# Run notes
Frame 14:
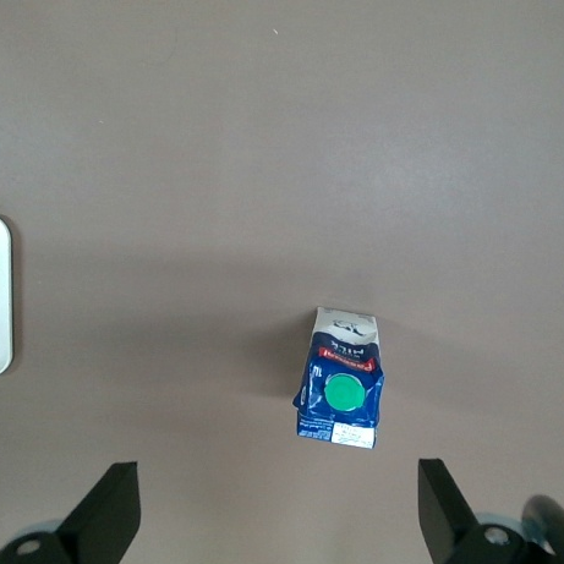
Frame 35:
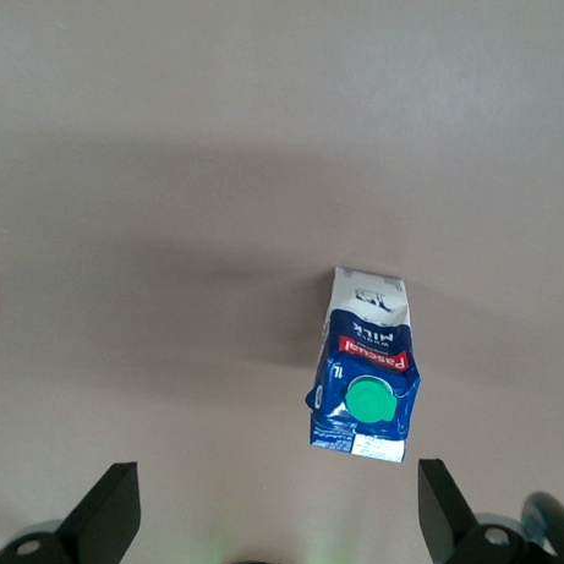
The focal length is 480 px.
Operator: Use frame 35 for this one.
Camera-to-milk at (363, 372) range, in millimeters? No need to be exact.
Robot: 340 millimeters
